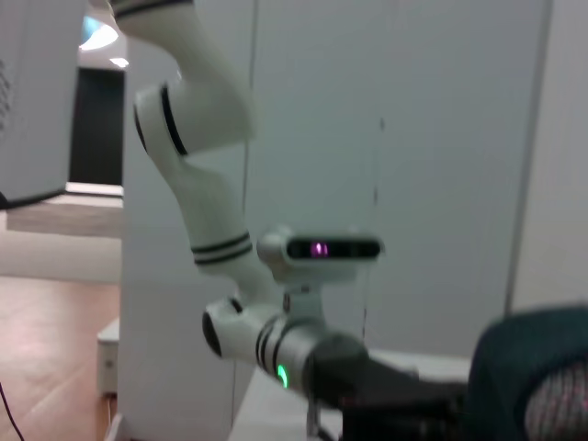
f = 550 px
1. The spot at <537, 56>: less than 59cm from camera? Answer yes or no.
no
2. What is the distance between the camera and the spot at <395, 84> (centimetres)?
138.4
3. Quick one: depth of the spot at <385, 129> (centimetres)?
140.2
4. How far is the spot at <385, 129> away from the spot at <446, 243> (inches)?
13.0
